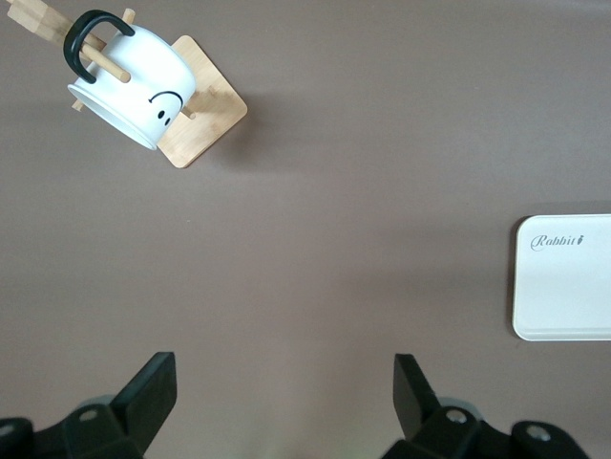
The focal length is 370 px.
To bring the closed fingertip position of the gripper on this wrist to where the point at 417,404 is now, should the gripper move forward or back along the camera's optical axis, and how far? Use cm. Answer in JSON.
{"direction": "back", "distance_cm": 4.7}

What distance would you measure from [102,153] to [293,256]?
380 millimetres

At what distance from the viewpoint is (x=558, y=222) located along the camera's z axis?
0.62 m

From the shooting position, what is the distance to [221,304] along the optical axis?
2.190 ft

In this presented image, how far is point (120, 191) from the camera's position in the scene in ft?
2.13

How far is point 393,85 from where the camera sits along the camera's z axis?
61.0cm

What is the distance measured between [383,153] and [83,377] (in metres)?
0.69

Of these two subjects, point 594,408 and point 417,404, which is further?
point 594,408

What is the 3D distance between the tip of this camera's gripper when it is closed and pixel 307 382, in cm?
55.7

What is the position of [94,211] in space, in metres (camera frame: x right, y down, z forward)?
(-0.383, -0.039, 0.656)

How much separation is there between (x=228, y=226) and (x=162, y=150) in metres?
0.17

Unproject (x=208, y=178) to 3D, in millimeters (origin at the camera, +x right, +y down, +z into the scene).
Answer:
(-173, -96, 641)

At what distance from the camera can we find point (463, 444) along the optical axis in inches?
3.64

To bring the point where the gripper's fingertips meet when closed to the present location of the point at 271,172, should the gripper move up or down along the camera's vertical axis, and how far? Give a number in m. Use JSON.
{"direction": "up", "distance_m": 0.167}

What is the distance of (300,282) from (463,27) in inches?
19.73

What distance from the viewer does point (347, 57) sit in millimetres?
607

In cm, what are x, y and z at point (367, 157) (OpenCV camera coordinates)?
(9.9, -12.9, 62.6)

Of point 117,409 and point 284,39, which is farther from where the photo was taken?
point 284,39

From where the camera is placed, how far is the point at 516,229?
2.064 feet

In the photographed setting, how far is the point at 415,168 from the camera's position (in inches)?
24.60

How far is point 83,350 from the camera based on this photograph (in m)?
0.69

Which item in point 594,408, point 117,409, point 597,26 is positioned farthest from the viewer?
point 594,408

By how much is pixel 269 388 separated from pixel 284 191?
363mm

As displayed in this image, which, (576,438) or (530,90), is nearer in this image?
(530,90)

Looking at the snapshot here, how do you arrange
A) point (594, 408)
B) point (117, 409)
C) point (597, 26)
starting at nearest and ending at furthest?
point (117, 409) < point (597, 26) < point (594, 408)

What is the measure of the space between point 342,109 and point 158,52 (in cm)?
33.6

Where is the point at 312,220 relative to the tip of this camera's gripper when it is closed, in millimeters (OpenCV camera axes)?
(18, -85, 478)
